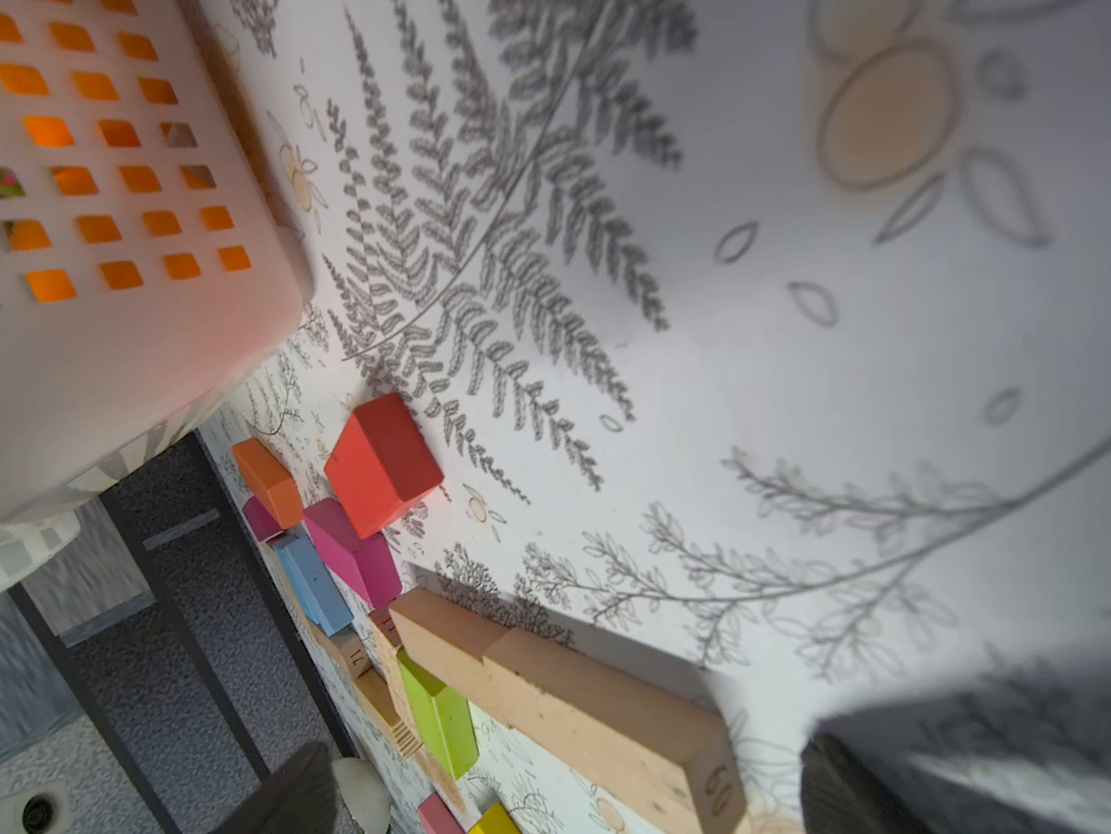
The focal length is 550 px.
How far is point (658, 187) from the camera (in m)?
0.08
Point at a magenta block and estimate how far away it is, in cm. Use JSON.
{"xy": [438, 818], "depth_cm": 37.5}
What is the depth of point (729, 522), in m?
0.09
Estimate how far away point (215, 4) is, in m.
0.15
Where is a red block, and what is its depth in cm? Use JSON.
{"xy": [385, 470], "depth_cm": 15.8}
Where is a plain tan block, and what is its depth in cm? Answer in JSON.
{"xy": [628, 734], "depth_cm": 11.6}
